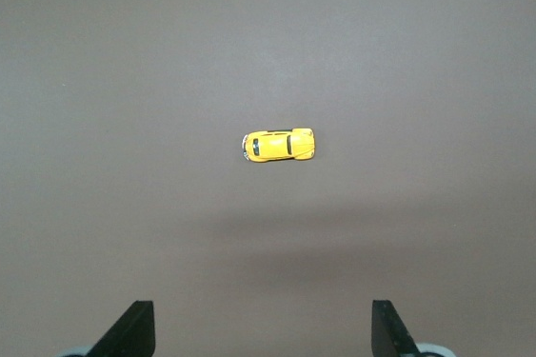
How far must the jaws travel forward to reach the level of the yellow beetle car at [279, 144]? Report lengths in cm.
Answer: 38.6 cm
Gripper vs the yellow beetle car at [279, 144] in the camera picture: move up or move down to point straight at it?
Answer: up
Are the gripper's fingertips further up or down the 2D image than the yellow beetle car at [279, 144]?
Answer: down
